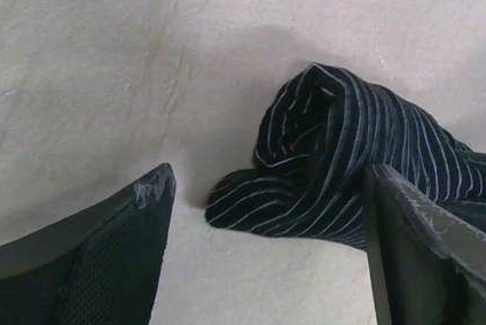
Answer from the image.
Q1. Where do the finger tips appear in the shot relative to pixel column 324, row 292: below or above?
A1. above

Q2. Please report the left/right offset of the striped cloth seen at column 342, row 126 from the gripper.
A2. 2.0 cm to the right

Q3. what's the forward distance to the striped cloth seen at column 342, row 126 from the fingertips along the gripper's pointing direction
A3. 1.7 cm

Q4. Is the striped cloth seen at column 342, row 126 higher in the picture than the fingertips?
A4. yes

